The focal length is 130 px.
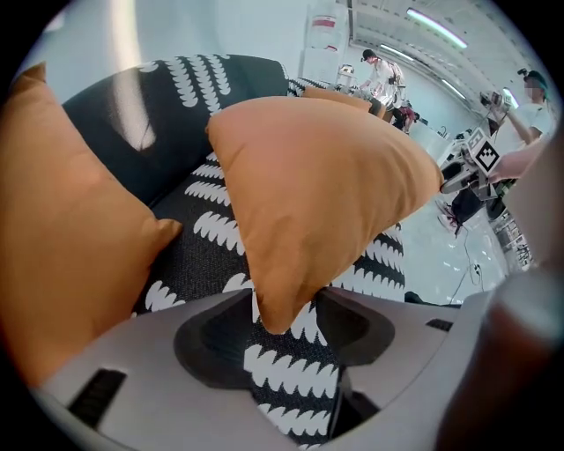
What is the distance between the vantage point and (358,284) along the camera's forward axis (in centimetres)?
15.9

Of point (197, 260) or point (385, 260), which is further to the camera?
point (385, 260)

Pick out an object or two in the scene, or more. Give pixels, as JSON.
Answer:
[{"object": "cushion", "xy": [318, 185]}]

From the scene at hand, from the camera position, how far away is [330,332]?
6.7 centimetres

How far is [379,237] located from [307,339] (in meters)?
0.207

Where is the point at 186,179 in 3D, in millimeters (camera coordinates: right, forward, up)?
(-235, 275, 115)

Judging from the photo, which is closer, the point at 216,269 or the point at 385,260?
the point at 216,269

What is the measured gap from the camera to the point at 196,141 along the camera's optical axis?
10.60 inches

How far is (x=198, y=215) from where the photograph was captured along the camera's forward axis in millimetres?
204

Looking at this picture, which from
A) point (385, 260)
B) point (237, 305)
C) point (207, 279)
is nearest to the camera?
point (237, 305)

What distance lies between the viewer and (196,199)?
0.747 ft

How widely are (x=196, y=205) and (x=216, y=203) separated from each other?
0.136 feet

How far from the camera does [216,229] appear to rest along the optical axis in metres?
0.188

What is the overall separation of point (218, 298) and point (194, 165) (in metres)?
0.359

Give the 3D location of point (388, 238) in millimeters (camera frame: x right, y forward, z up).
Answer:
(201, 216, -23)

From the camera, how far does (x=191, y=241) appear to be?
174mm

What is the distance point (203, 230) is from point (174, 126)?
10.08 inches

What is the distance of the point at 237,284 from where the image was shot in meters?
0.145
